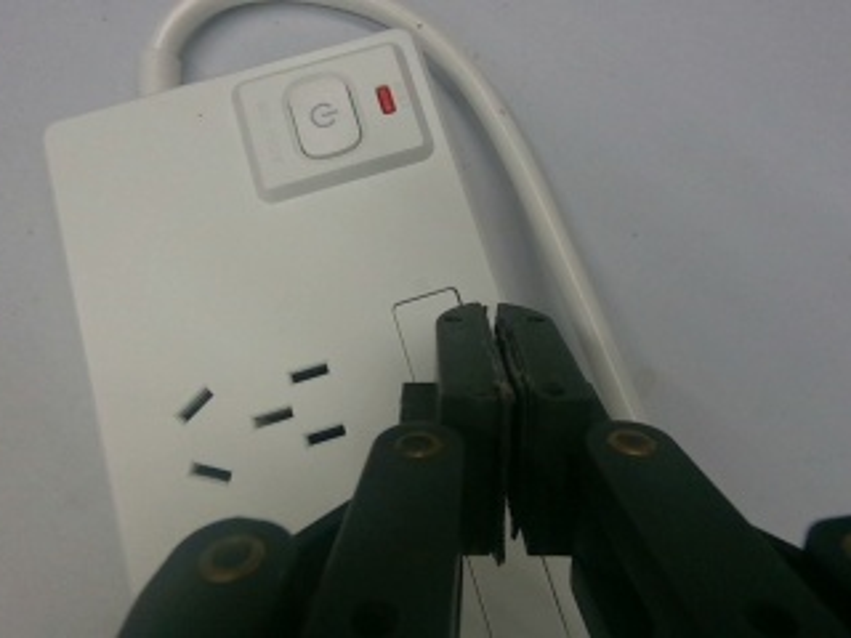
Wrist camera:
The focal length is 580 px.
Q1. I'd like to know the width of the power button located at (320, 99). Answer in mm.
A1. 12 mm.

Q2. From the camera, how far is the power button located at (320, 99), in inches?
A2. 4.8 in.

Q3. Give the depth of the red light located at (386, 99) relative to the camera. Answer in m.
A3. 0.121 m.

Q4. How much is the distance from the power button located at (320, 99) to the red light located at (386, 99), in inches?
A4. 0.6 in.

